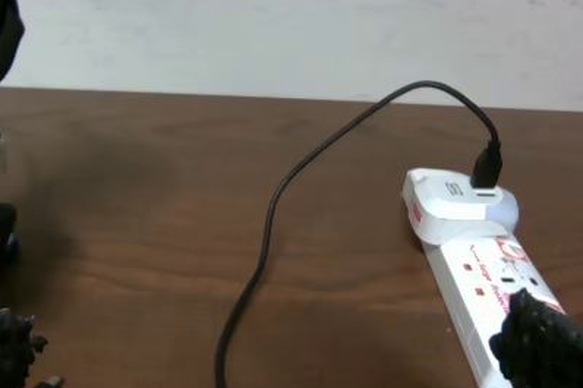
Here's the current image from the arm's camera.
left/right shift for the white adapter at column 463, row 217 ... right 14.9 cm
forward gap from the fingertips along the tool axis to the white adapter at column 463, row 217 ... 22.4 cm
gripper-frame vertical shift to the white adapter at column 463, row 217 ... down 9.4 cm
